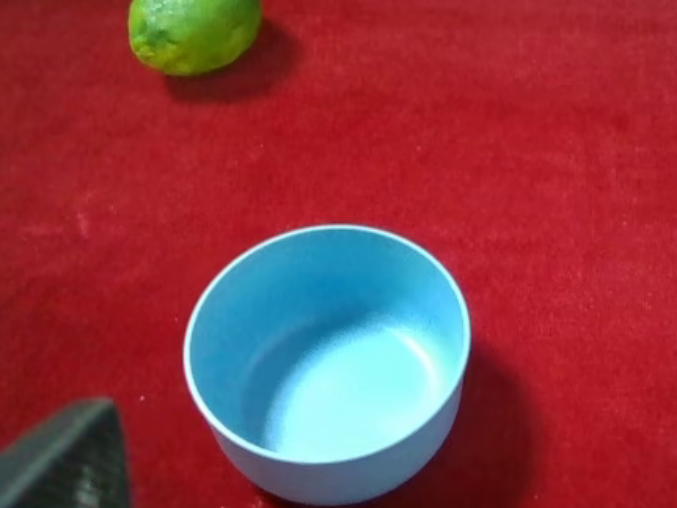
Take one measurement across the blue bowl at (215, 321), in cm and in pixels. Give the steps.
Physical span ~ 11.8 cm
Edges: (266, 241), (407, 481)
Span in pixels = sqrt((407 - 266)**2 + (481 - 241)**2) = 278 px
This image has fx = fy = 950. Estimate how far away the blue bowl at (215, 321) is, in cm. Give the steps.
Distance = focal length * physical span / span in pixels = 950 * 11.8 / 278 = 40.3 cm
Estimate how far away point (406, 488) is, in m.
0.405
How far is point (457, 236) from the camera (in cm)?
49.7
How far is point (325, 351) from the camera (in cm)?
44.1
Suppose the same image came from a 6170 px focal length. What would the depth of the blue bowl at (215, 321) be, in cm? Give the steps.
Distance = focal length * physical span / span in pixels = 6170 * 11.8 / 278 = 261.9 cm
